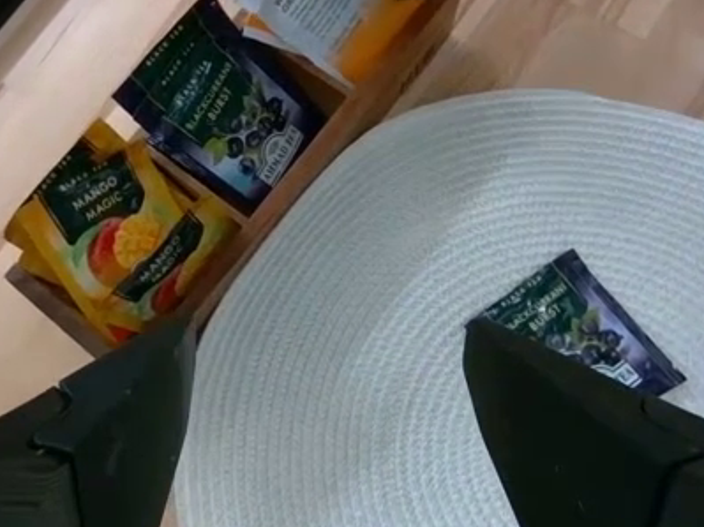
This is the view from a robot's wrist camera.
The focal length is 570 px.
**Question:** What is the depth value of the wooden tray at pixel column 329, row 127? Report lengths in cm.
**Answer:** roughly 28.0 cm

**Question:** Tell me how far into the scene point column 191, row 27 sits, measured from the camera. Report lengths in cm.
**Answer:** roughly 25.1 cm

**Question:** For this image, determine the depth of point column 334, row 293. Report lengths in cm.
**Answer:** roughly 28.8 cm

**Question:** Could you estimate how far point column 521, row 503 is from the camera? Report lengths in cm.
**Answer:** roughly 9.2 cm

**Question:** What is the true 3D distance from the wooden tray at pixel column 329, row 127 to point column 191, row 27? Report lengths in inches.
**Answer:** roughly 3.1 in

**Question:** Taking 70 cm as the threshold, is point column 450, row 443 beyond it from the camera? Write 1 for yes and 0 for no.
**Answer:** 0

